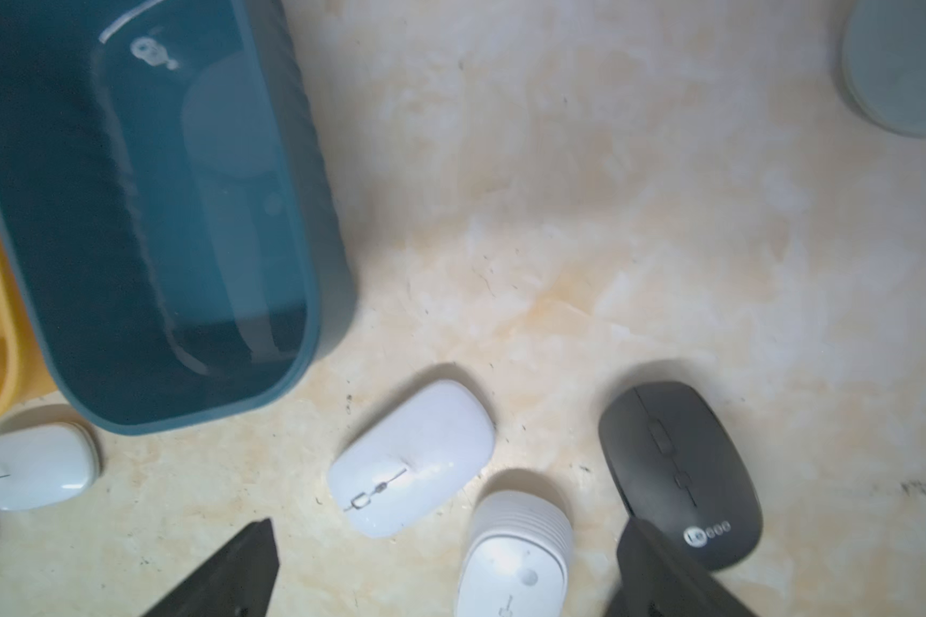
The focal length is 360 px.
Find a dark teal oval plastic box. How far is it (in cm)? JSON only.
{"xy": [131, 90], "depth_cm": 22.4}
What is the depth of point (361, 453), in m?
0.21
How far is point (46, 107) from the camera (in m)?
0.20
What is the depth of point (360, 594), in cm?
24.8
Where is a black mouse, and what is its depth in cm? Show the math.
Location: (684, 485)
Edge pixels: (625, 504), (736, 449)
Apparent size = sqrt((736 - 625)**2 + (504 - 449)**2) = 124 px
Real size ~ 5.7 cm
Distance from the camera = focal length * real size / apparent size = 360 * 5.7 / 124 = 16.5 cm
